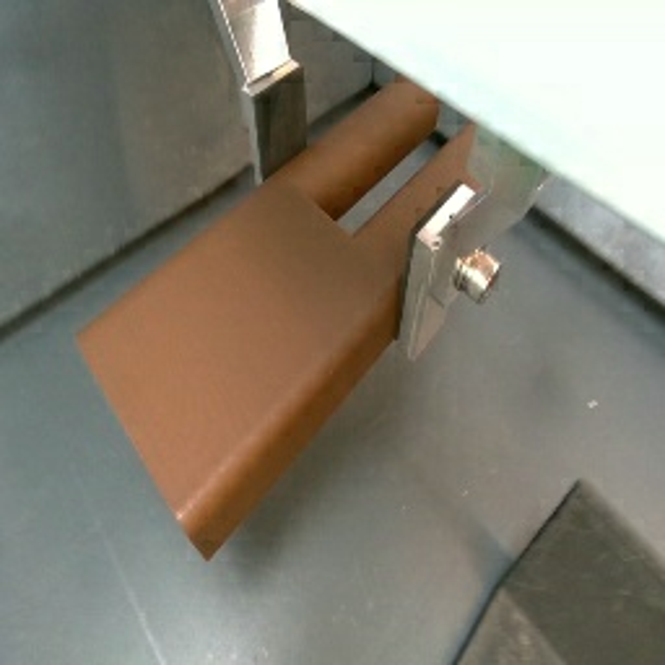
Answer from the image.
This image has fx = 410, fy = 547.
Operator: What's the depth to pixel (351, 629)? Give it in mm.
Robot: Somewhere near 145 millimeters.
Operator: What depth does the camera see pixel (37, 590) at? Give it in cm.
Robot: Around 14.7 centimeters.
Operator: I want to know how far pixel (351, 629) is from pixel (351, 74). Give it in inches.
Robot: It comes to 10.0 inches.
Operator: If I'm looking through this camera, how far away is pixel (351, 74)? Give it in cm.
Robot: It's about 27.9 centimeters away.
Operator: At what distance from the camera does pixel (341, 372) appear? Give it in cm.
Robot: It's 12.1 centimeters away.
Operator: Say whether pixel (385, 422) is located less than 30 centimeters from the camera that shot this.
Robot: Yep.
